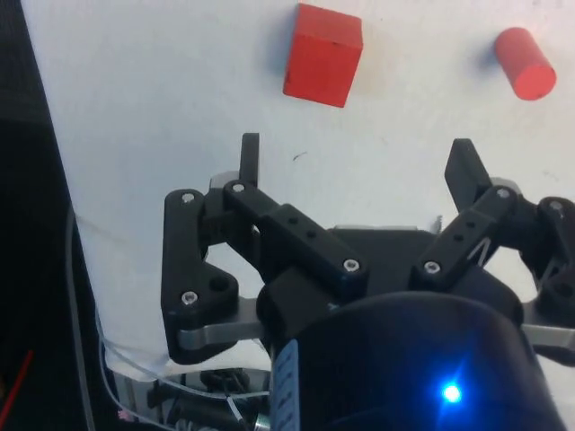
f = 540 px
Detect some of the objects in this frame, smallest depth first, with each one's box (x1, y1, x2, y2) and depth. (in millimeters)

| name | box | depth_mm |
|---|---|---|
| red cylinder | [495, 28, 556, 101] | 379 |
| red cube | [284, 4, 363, 107] | 383 |

